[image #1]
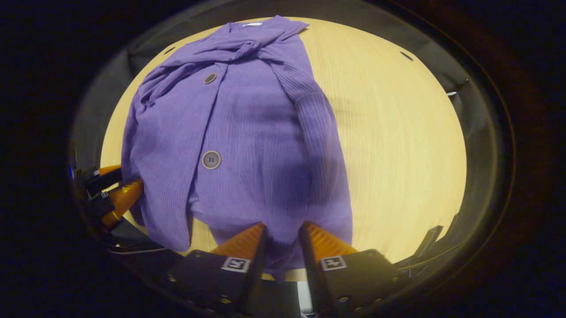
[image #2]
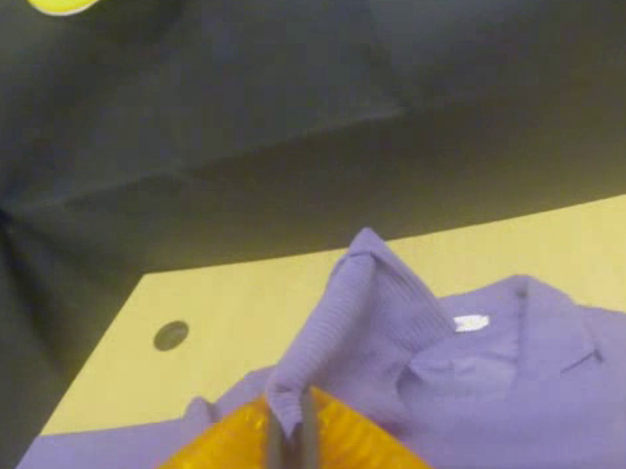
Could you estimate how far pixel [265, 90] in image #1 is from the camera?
Its depth is about 5.1 inches.
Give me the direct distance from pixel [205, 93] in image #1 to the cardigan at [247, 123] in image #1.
2.9 inches
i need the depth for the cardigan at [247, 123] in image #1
Roughly 4.9 inches from the viewpoint.
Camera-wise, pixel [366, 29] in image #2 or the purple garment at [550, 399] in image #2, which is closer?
The purple garment at [550, 399] in image #2 sits closer.
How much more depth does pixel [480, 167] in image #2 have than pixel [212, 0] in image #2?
Something like 2.7 inches.
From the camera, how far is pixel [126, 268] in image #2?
The depth is 27.8 inches.
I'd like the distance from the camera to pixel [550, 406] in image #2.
The depth is 10.3 inches.
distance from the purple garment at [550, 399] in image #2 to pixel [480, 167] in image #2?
Close to 11.4 inches.
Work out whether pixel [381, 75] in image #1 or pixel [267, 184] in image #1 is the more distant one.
Pixel [381, 75] in image #1 is the farther one.
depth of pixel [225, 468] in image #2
I'd say 3.5 inches.
